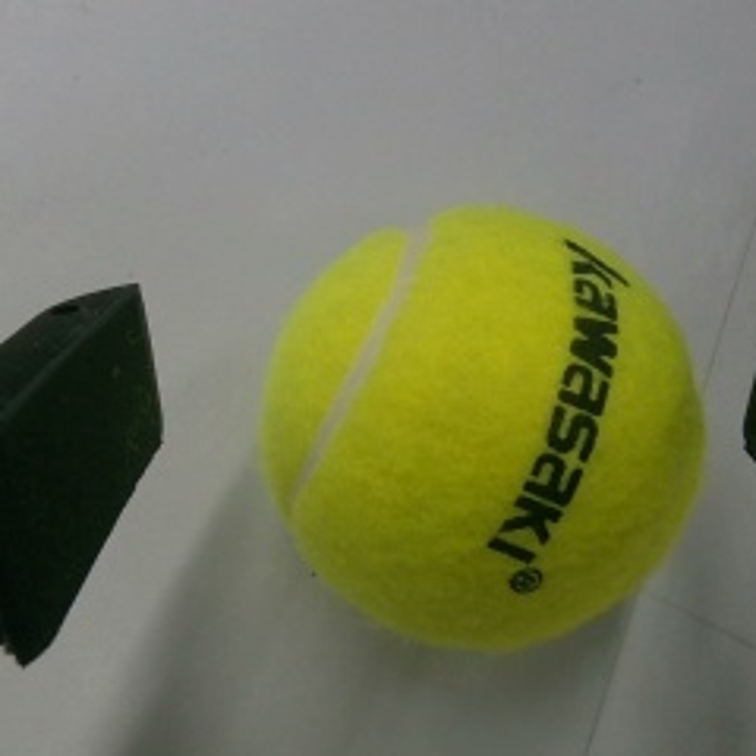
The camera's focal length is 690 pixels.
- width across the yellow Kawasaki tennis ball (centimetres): 6
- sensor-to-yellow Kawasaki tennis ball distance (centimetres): 8
